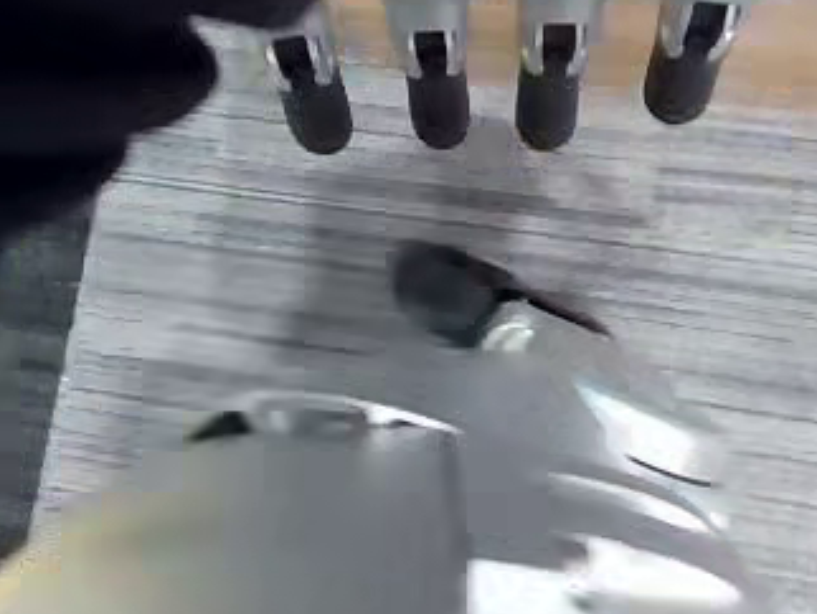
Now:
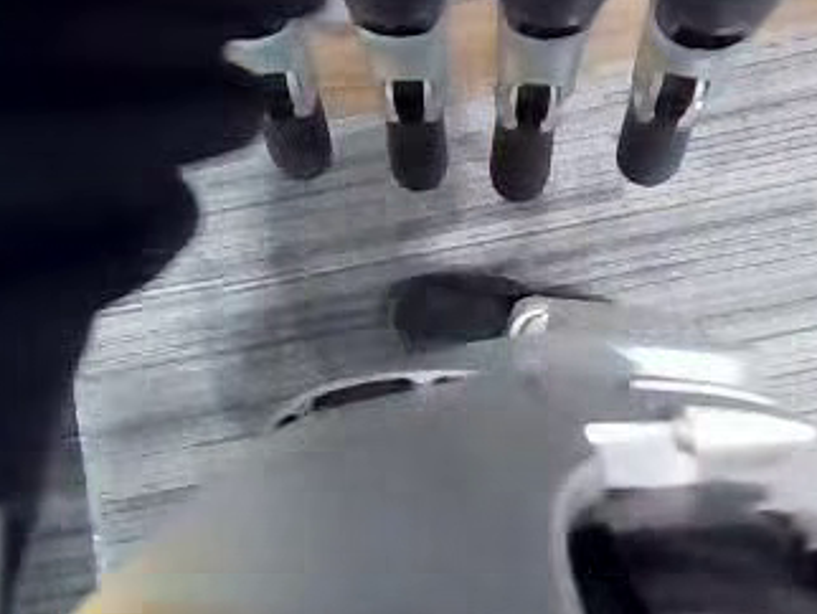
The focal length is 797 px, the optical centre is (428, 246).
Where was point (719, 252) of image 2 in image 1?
[724, 313]
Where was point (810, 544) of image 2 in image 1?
moved
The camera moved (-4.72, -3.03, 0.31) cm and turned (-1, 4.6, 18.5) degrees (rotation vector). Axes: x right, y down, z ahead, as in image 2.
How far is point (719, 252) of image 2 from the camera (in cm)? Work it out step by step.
In image 1: (724, 313)
Lens distortion: small
Without the rotation = (724, 313) rotated by (1, -4.6, -18.5) degrees = (658, 213)
Parallax in x = 658 − 719 = -61 px
Pixels from centre = 658 − 428 = 230 px
Depth = (focal length × move right − pixels from centre × move ahead) ÷ parallax = (797 × (-4.72) − 230 × 0.31) ÷ (-61) = (-3761.84 − 71.3) ÷ (-61) = -3833.14 ÷ (-61) = 62.8 cm
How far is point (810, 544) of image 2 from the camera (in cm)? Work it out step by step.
In image 1: it moved, so can't triangulate
Depth ≈ 11.0 cm
